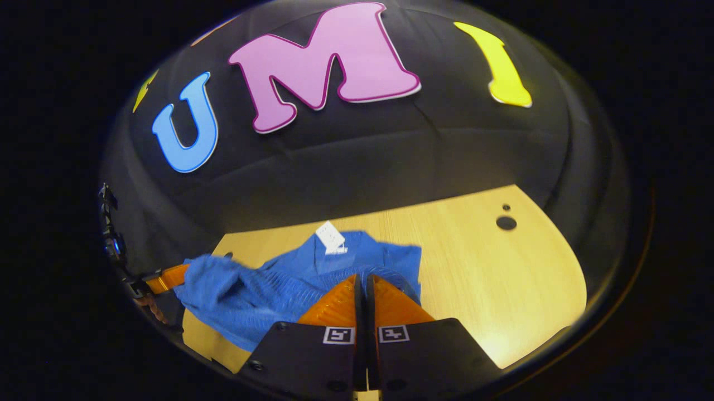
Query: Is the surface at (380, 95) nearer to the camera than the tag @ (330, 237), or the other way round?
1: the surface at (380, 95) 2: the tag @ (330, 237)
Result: 1
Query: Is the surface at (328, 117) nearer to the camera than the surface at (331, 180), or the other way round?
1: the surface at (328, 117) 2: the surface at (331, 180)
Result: 1
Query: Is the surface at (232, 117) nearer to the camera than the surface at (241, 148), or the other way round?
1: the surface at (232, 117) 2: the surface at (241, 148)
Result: 1
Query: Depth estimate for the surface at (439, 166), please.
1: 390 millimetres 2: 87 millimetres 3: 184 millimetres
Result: 1
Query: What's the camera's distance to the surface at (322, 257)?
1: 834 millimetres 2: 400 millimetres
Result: 2
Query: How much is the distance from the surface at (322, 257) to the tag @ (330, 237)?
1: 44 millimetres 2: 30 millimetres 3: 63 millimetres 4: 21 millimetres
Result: 3
